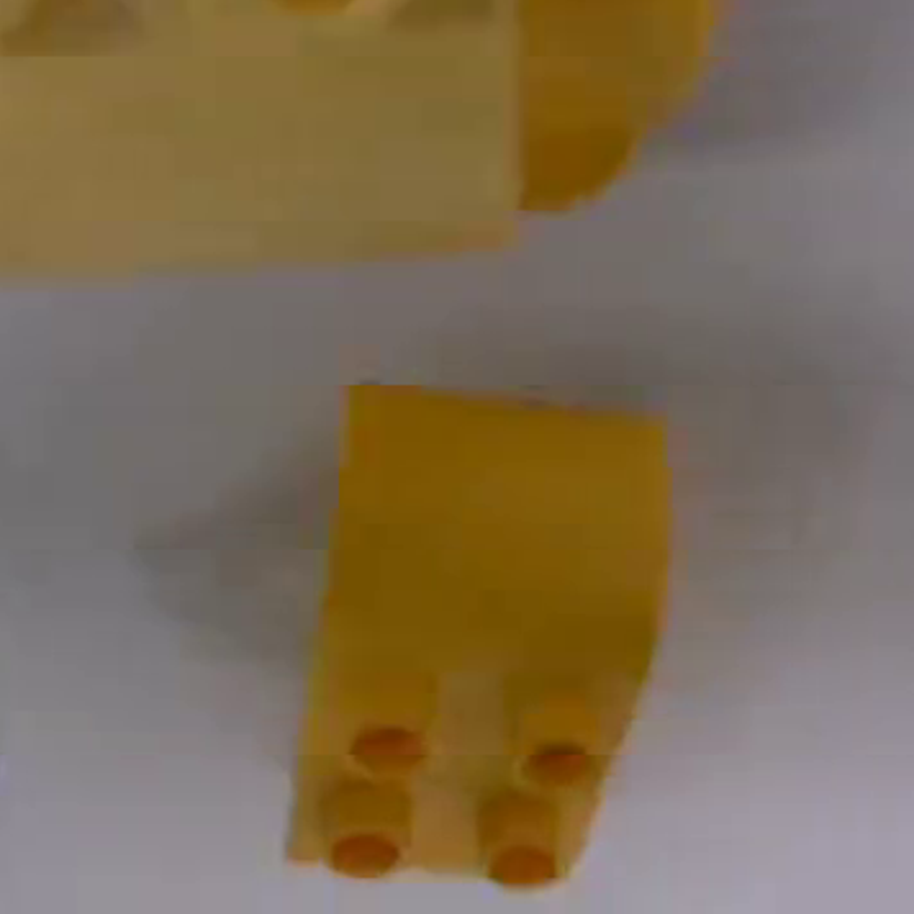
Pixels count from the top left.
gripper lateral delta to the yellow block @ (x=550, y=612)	right by 0.7 centimeters
